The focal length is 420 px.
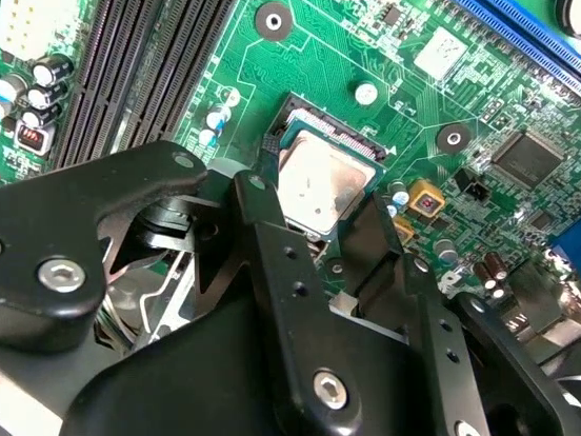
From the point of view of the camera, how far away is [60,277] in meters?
0.064

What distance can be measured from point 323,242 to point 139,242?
0.087 m

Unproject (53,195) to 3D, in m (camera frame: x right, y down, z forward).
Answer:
(-0.045, -0.004, 0.078)

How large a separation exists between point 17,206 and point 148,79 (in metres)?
0.082

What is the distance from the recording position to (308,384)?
0.063 meters

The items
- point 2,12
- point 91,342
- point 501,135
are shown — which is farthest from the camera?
point 501,135

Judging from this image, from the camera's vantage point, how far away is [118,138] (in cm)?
15.4

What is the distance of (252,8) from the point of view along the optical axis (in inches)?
5.11

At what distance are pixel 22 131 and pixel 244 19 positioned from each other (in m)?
0.090

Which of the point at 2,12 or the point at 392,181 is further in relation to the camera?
the point at 392,181

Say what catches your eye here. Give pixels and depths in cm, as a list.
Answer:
- black cpu socket [287, 110]: 14.6 cm

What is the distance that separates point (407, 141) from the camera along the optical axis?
152 mm

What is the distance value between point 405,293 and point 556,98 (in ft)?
0.294

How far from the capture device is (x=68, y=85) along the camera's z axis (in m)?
0.147

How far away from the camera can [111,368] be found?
62 mm

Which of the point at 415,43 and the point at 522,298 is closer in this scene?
the point at 415,43

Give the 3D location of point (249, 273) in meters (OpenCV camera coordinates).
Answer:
(-0.009, 0.012, 0.089)

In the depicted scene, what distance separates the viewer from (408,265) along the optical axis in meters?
0.120
